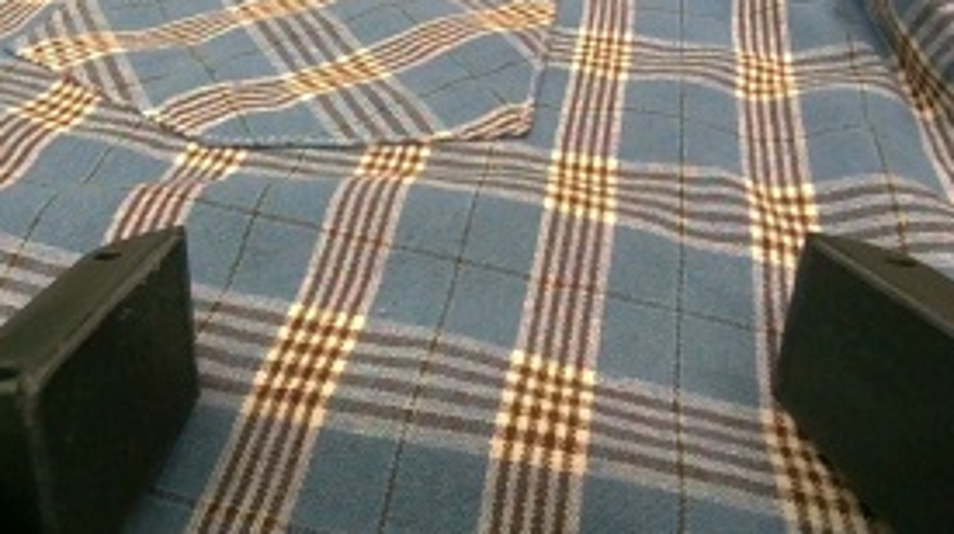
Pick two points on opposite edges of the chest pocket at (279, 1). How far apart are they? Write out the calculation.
True span: about 11.1 cm
Edges: (67, 1), (553, 1)
Apparent span = 553 - 67 = 486 px
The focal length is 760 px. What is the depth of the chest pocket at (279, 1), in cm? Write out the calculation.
Depth = focal length * true span / apparent span = 760 * 11.1 / 486 = 17.4 cm
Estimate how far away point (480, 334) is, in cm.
10.4
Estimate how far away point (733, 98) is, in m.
0.14
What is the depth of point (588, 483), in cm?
8.8
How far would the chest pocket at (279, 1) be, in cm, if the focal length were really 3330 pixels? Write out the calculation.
Depth = focal length * true span / apparent span = 3330 * 11.1 / 486 = 76.1 cm
